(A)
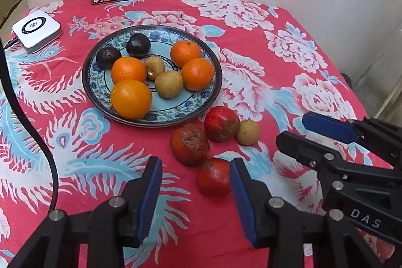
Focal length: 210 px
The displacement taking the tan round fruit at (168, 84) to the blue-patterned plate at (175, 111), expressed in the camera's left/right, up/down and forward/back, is 0.006 m to the right, 0.025 m down and 0.008 m forward.
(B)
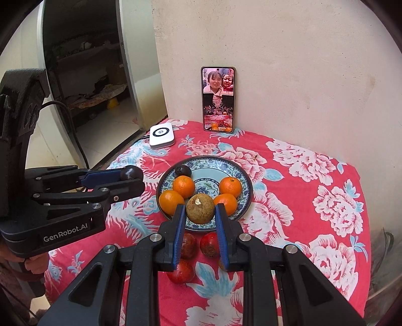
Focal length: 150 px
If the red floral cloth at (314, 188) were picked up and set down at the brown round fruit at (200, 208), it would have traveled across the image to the left.
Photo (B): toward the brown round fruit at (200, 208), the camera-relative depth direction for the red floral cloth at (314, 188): closer
